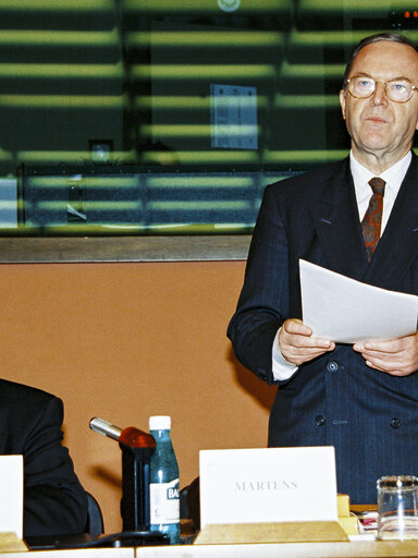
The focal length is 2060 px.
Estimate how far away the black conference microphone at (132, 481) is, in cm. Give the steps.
Edges: (100, 417), (137, 531)
True size parallel to the image plane ~ 19.4 cm
Size in pixels = sqrt((137 - 100)**2 + (531 - 417)**2) = 120 px
Depth = focal length * true size / size in pixels = 2060 * 19.4 / 120 = 333.0 cm
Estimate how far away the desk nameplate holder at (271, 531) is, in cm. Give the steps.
Edges: (196, 535), (345, 530)
True size parallel to the image plane ~ 22.9 cm
Size in pixels = sqrt((345 - 196)**2 + (535 - 530)**2) = 149 px
Depth = focal length * true size / size in pixels = 2060 * 22.9 / 149 = 316.6 cm
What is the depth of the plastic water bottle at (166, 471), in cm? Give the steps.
Edges: (169, 416), (169, 541)
True size parallel to the image plane ~ 20.2 cm
Size in pixels = 541 - 416 = 125 px
Depth = focal length * true size / size in pixels = 2060 * 20.2 / 125 = 332.9 cm
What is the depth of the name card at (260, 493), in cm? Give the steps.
Edges: (198, 491), (337, 486)
True size parallel to the image plane ~ 21.5 cm
Size in pixels = sqrt((337 - 198)**2 + (491 - 486)**2) = 139 px
Depth = focal length * true size / size in pixels = 2060 * 21.5 / 139 = 318.6 cm
